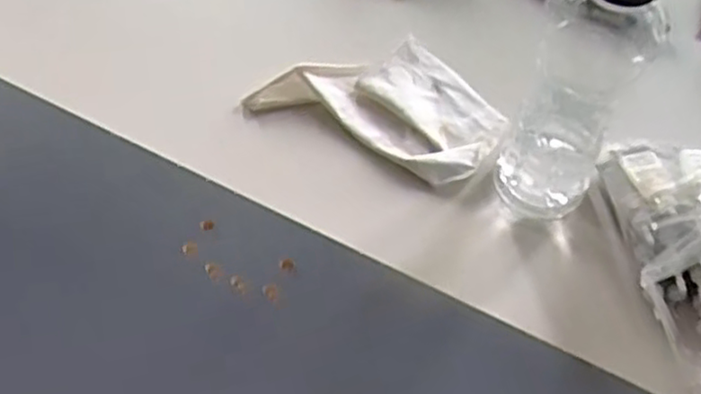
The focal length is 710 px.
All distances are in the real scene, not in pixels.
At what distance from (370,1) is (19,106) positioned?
1.089 ft

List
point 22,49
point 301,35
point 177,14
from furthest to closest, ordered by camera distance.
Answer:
point 22,49, point 177,14, point 301,35

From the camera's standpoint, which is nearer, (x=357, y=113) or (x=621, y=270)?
(x=621, y=270)

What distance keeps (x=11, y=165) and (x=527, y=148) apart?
399mm

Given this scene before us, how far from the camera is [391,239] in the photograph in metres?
0.521

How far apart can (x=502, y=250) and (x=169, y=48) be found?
19.15 inches

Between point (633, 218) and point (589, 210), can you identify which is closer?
point (633, 218)

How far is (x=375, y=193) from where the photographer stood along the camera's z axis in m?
0.548

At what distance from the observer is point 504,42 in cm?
69.7

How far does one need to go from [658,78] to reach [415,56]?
0.210m

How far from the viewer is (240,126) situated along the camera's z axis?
23.30 inches

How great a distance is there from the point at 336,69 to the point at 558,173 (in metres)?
0.211

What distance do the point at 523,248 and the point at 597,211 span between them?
0.070 m

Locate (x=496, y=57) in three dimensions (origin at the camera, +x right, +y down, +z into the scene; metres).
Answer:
(0.146, -0.139, 0.706)

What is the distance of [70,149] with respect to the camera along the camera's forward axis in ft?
1.844

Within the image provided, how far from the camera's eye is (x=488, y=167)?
0.561m

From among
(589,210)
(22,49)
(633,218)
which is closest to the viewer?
(633,218)

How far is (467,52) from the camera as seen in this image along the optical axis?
0.698m

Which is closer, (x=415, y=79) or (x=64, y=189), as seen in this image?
(x=64, y=189)

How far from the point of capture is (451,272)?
504 mm

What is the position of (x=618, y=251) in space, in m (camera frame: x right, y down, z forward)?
(0.201, 0.041, 0.529)

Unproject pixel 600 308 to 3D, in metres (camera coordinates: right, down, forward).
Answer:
(0.178, 0.079, 0.502)

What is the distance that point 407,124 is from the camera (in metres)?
0.584
